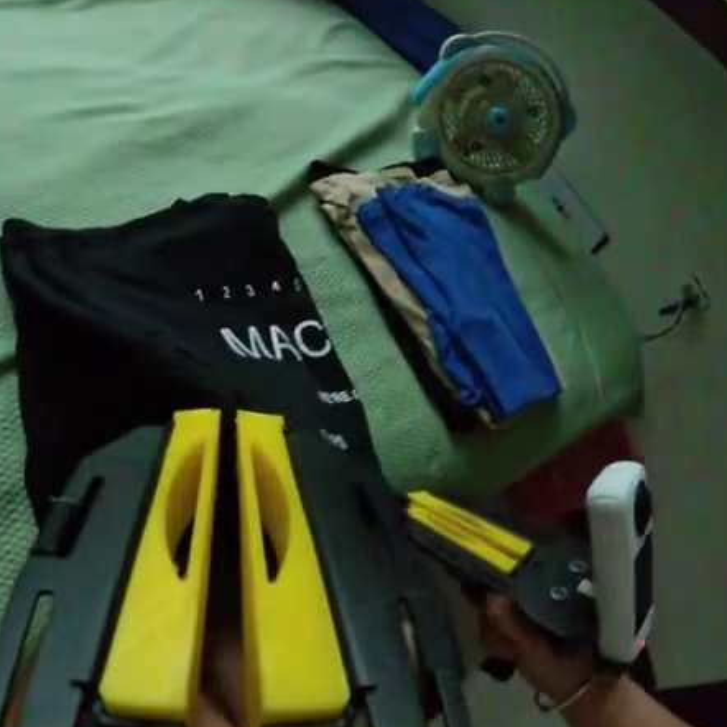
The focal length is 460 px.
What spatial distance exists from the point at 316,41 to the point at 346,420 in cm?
139.2

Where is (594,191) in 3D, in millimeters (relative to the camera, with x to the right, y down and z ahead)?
(891, -651, 1653)

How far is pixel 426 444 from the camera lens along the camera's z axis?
2.126 ft

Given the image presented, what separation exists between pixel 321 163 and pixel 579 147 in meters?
1.329

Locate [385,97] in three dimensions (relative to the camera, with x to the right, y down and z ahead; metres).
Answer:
(0.102, -0.766, 1.272)

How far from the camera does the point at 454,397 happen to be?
68.4cm

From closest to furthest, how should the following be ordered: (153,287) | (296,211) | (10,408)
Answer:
(10,408), (153,287), (296,211)

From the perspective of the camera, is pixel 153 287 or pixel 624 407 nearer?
pixel 153 287

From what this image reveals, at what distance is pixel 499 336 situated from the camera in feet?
2.468

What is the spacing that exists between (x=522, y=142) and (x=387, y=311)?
752 mm

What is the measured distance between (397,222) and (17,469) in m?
0.646

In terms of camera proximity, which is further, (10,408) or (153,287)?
(153,287)

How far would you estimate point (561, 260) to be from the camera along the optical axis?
130.2 cm

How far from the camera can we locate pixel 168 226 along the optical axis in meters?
0.561

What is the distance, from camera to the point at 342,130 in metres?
0.982

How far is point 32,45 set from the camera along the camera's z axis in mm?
693

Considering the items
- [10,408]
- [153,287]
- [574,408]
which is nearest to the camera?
[10,408]

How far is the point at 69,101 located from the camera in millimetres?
633

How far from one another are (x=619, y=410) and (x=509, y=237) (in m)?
0.533

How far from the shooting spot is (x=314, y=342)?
601 millimetres

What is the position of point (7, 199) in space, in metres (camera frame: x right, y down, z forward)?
(-0.439, -0.237, 0.467)

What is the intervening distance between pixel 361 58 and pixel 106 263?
1370 mm

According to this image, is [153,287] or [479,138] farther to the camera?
[479,138]
